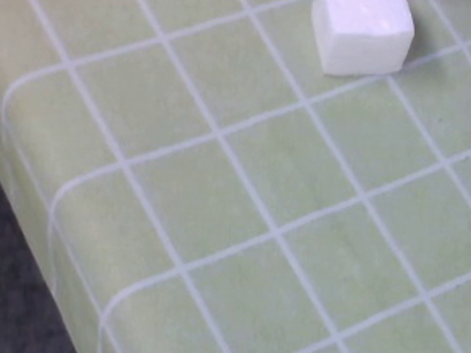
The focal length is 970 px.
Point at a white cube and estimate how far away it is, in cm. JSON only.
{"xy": [363, 21], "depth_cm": 38.0}
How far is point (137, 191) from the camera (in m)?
0.359
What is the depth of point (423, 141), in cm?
39.5
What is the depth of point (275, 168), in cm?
37.5
